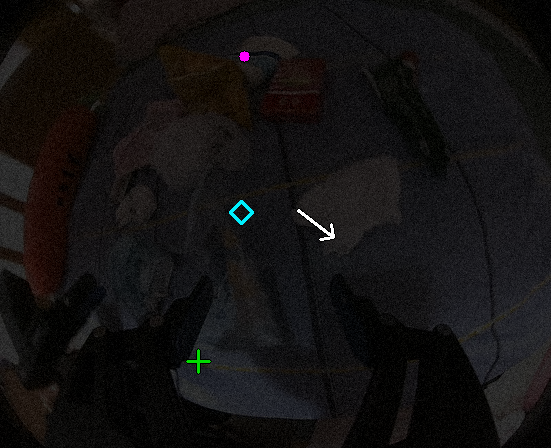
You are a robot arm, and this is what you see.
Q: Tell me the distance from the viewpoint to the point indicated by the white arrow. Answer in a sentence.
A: The point indicated by the white arrow sits 145 mm from the camera.
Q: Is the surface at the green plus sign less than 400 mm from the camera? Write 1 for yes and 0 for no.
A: 1
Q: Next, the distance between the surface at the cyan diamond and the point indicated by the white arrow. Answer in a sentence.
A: The distance from the surface at the cyan diamond to the point indicated by the white arrow is 85 mm.
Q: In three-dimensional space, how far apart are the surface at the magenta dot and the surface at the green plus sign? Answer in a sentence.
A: The distance of the surface at the magenta dot from the surface at the green plus sign is about 346 mm.
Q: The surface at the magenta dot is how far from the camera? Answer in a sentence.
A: The z-distance from the camera to the surface at the magenta dot is 200 mm.
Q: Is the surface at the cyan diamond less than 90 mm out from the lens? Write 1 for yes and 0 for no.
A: 0
